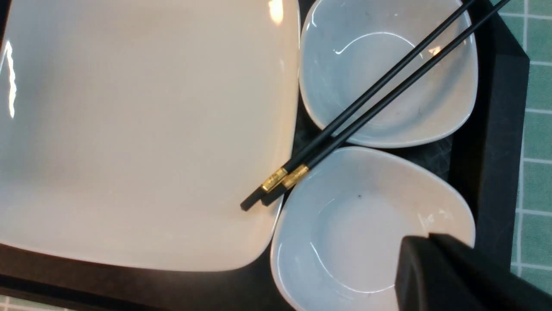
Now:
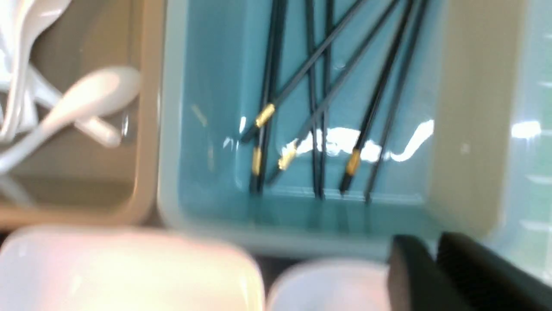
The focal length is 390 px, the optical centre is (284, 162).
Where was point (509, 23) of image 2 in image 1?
out of view
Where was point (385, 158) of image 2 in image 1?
out of view
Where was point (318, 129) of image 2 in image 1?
out of view
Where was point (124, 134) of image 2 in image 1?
out of view
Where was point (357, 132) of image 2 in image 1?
out of view
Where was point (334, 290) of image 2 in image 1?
[366, 57]
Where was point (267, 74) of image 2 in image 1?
out of view
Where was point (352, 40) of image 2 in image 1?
out of view
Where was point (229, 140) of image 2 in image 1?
out of view
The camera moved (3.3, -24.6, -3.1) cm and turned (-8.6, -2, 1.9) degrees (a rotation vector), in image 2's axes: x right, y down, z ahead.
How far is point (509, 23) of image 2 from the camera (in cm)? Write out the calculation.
Match in image 1: out of view, so can't triangulate
Depth by eye ≈ 23.8 cm
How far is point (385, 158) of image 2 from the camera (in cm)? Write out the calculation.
Match in image 1: out of view, so can't triangulate
Depth by eye ≈ 33.1 cm
